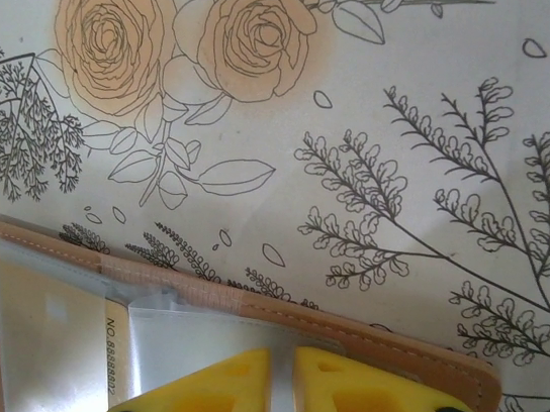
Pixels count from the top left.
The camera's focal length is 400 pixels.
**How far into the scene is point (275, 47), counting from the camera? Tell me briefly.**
Point (275, 47) sits about 84 mm away.

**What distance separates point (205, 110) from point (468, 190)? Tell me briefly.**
Estimated: 60 mm.

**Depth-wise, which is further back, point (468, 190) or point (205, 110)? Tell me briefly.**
Point (205, 110), it's more distant.

